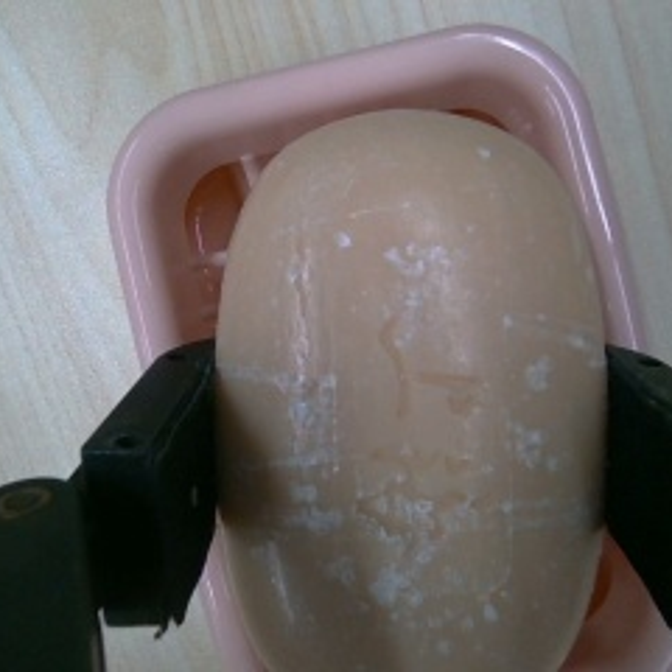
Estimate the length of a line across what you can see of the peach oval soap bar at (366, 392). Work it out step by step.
Actual span ≈ 4.8 cm
Edge pixels: (219, 392), (603, 392)
Apparent span = 603 - 219 = 384 px
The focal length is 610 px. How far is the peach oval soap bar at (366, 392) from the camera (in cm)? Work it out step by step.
Depth = focal length * actual span / apparent span = 610 * 4.8 / 384 = 7.6 cm
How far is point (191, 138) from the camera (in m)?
0.10
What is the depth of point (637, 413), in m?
0.08
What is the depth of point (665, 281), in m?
0.14
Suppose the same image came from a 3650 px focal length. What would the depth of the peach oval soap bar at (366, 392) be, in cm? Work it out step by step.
Depth = focal length * actual span / apparent span = 3650 * 4.8 / 384 = 45.6 cm
